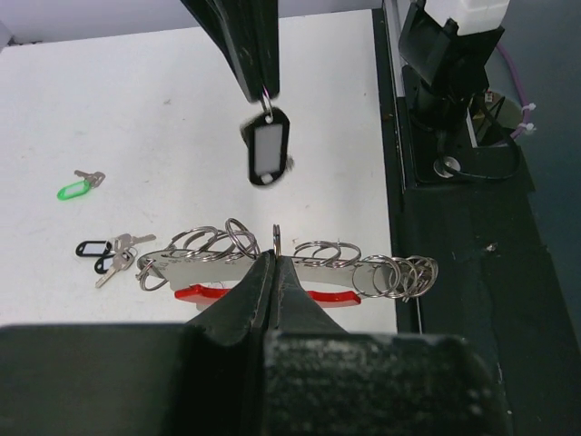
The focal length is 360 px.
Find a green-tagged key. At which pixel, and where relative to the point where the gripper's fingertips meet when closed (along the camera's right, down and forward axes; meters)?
(76, 186), offset (-0.287, -0.066, 0.338)

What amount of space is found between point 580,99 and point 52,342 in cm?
58.6

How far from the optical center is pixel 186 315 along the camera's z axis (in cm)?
38.4

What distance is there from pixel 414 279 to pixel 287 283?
10.1 cm

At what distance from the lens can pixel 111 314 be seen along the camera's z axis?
397mm

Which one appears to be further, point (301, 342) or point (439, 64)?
point (439, 64)

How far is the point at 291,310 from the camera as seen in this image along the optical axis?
0.289 ft

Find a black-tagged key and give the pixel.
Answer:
(267,149)

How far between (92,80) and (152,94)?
0.129 meters

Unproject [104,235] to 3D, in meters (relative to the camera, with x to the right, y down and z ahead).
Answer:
(-0.232, 0.017, 0.448)

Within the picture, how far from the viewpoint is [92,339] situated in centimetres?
3.3

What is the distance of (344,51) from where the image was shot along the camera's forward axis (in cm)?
54.2

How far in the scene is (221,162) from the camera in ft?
1.557

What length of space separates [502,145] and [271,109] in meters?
0.370

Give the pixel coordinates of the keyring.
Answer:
(339, 252)

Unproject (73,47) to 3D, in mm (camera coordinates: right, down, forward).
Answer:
(-398, -323, 653)

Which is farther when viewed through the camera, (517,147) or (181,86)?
(181,86)

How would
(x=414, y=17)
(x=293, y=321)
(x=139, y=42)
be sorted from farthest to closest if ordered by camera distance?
(x=139, y=42)
(x=414, y=17)
(x=293, y=321)

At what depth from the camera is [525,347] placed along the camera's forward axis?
12.70 inches

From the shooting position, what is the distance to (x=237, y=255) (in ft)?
0.497
